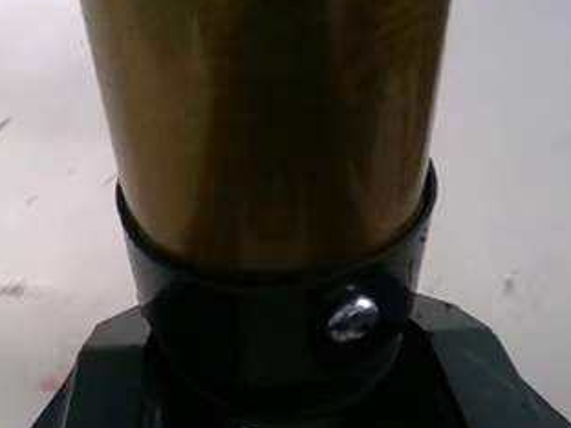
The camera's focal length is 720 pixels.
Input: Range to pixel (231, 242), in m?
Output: 0.06
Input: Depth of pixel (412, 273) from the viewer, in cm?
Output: 7
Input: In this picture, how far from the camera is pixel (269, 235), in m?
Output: 0.06
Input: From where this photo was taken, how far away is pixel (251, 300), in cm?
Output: 6
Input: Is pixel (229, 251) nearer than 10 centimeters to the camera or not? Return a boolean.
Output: True
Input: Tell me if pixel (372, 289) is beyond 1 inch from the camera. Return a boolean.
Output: True
